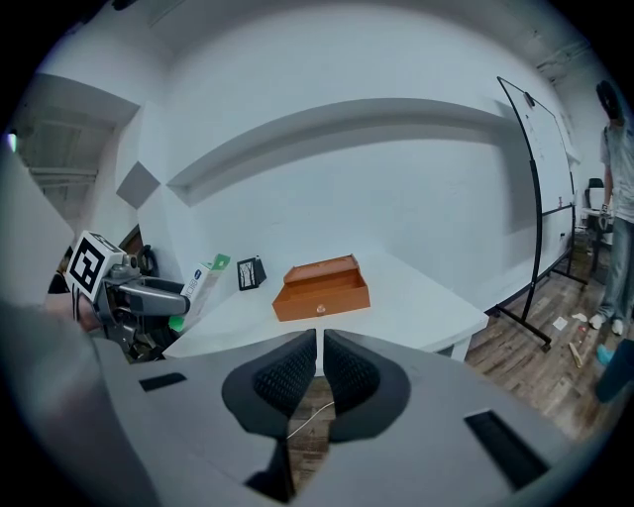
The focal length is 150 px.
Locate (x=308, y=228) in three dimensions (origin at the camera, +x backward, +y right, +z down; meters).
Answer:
(-0.833, -0.054, -0.152)

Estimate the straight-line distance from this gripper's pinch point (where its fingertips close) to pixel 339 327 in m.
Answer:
0.254

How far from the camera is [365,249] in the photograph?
2.738 ft

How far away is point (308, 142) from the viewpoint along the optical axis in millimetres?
732

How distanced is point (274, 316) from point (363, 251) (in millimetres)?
597

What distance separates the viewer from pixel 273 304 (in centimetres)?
39.7

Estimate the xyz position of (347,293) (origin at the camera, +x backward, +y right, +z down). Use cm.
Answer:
(-36.4, 7.2, 9.6)

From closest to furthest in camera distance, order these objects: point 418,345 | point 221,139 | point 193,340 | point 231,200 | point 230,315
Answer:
point 418,345 < point 193,340 < point 230,315 < point 221,139 < point 231,200

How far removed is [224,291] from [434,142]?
68.49 inches

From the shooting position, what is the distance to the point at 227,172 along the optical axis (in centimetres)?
79.6

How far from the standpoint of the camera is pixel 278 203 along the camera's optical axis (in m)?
0.816

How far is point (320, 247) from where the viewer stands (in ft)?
2.789

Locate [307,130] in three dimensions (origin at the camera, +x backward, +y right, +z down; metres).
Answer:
(-0.716, -0.061, -0.722)

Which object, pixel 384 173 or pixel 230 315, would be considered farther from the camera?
pixel 384 173

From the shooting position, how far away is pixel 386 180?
75.0 centimetres

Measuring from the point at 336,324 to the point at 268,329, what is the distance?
0.628 feet

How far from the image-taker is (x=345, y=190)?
2.553 ft

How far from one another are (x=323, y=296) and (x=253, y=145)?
2.991 feet

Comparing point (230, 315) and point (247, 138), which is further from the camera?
point (247, 138)

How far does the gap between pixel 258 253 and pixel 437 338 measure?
90.9 centimetres

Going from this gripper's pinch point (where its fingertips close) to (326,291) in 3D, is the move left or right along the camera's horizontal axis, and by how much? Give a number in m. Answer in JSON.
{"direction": "right", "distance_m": 0.035}

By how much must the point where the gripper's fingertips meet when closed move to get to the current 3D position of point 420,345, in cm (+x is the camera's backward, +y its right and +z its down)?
(-10.6, 18.9, 10.7)

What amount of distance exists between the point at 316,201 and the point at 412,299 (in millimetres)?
666

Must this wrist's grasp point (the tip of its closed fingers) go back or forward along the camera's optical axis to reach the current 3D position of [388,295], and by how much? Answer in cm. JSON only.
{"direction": "forward", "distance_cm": 28.6}

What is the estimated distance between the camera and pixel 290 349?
0.074 metres

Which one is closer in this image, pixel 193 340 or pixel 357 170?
pixel 193 340

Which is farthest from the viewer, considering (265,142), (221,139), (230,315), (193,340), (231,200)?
(231,200)
